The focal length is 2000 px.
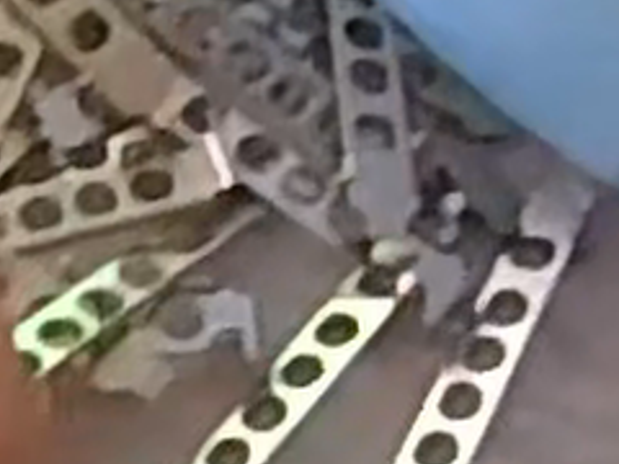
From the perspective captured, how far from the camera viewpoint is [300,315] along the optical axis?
524mm

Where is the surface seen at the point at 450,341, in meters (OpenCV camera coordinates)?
(0.036, 0.028, 0.526)

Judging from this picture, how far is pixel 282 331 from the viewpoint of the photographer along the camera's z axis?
521 mm

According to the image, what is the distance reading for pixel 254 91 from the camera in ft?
1.798

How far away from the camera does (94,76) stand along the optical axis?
54.0 cm

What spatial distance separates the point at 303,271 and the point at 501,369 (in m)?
0.057

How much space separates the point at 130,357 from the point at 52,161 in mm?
63

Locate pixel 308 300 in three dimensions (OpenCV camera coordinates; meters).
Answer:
(0.000, 0.018, 0.526)

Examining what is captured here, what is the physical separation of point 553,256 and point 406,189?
4.4cm

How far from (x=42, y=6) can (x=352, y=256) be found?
11.0 centimetres

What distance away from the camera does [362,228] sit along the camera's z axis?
524 millimetres

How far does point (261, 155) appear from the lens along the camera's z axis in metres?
0.545

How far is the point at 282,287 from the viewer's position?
526mm

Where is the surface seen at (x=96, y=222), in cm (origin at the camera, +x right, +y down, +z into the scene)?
(-5.6, -0.2, 52.5)

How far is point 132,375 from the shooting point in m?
0.503

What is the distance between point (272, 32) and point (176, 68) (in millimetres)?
35

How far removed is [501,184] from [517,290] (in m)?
0.038

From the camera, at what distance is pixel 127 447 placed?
494 millimetres
